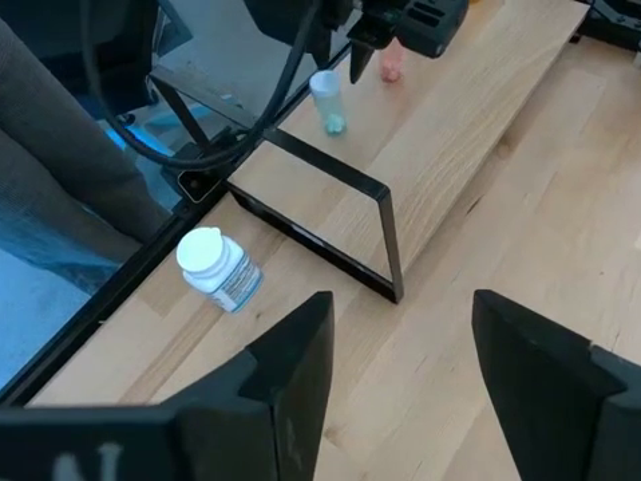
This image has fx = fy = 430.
[request] In this camera frame, is the blurred orange-pink bottle at pixel (x=392, y=63) above or below where the gripper is pointing, i.e. should it move up or down? Answer in a sentence.
[reply] The answer is up.
[request] How far must the jaws travel forward to reach the level of the blurred orange-pink bottle at pixel (x=392, y=63)? Tell me briefly.
[reply] Looks like 38.8 cm.
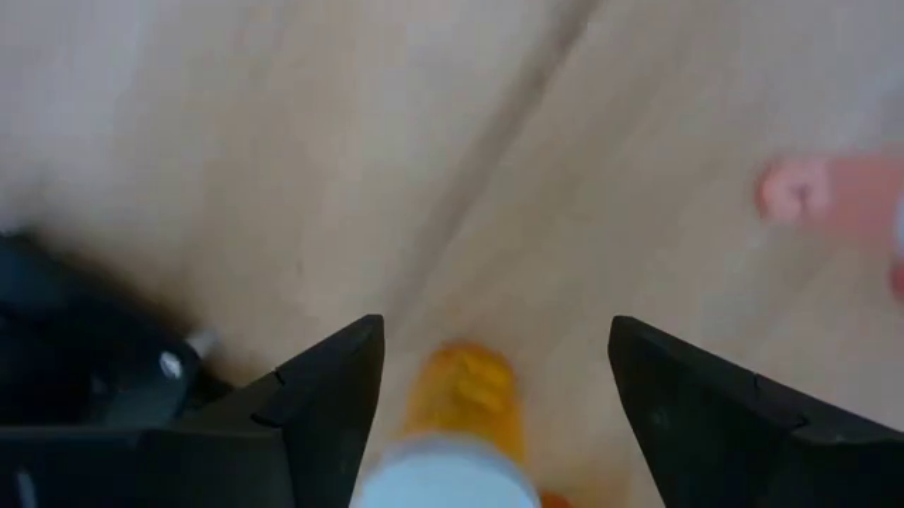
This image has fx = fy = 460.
[request] In this camera frame, is the orange medicine bottle at pixel (x=459, y=392) above or below where the gripper is pointing, i.e. should it move up or down? Answer in a sentence.
[reply] The answer is down.
[request] How far must the jaws travel forward to reach the level of the orange medicine bottle at pixel (x=459, y=392)? Tell me briefly.
[reply] Looks like 2.0 cm.
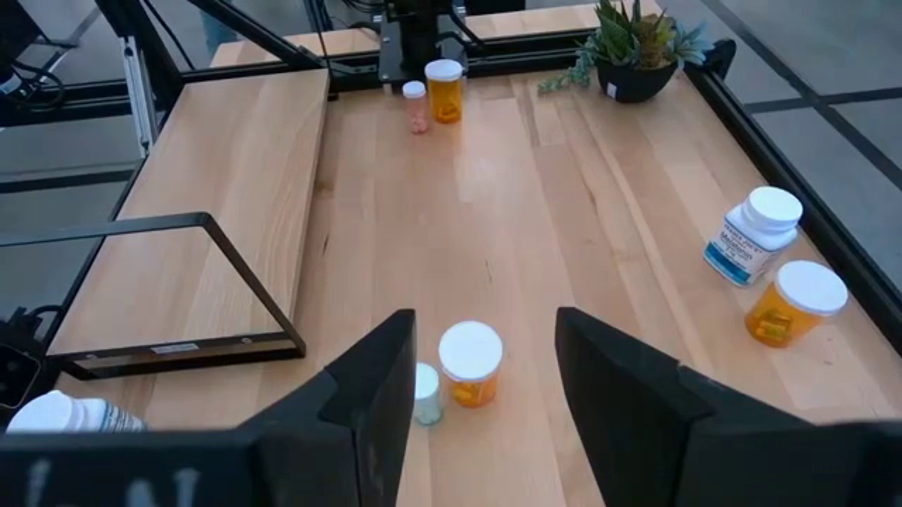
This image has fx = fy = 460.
[request] In this camera frame, is the bottles above or below where the gripper is pointing, i.e. should it move up or down? Answer in a sentence.
[reply] The answer is down.
[request] How far must the jaws travel forward to reach the level of the bottles? Tell me briefly.
[reply] Looks like 17.3 cm.
